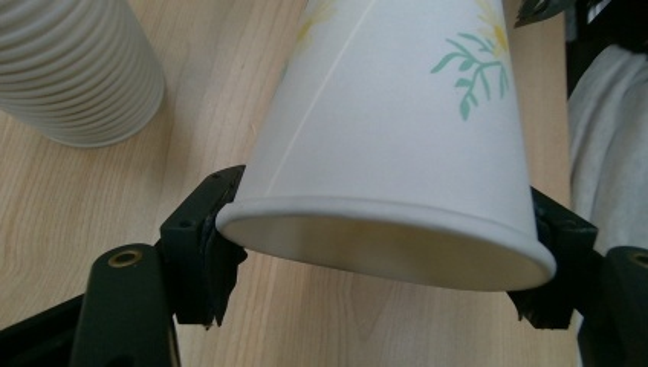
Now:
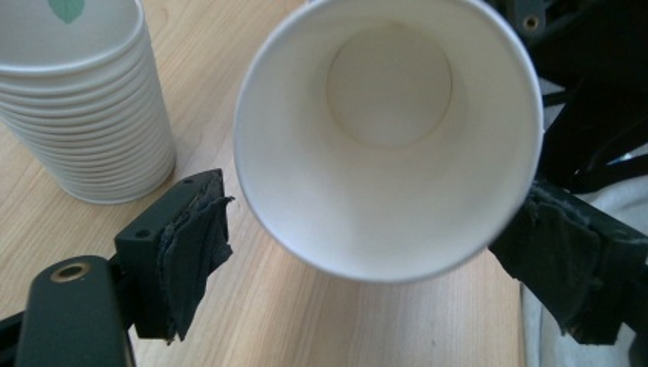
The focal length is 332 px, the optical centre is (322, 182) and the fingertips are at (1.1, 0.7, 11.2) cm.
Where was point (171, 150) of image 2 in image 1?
[158, 69]
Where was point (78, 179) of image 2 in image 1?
[62, 126]
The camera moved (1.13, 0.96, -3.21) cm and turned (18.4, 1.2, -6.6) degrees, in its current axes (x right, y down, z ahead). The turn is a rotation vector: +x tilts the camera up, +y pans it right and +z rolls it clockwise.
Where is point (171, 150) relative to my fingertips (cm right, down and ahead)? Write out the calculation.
Same point in image 1: (158, 69)
Lens distortion: small
With the camera's turn undone = (158, 69) rotated by (-18.4, -1.2, 6.6) degrees = (167, 162)
Disparity in y = 162 - 150 = 12 px
Pixels from centre = 162 - 182 = -20 px
Depth = (focal length * move down - pixels from centre * move ahead) / disparity = (332 * 0.96 - (-20) * (-3.21)) / 12 = (318.72 - 64.2) / 12 = 254.52 / 12 = 21.2 cm
Right of the camera = (x - centre x) * depth / focal length = (171 - 322) * 21.2 / 332 = -9.6 cm
Down from the camera = (y - centre y) * depth / focal length = (150 - 182) * 21.2 / 332 = -2.0 cm
Offset = (right, down, depth) - fingertips = (-9.6, -2.0, 21.2) - (1.1, 0.7, 11.2) = (-10.7, -2.7, 10.0) cm
If I closed now, would that point be between the fingertips? no
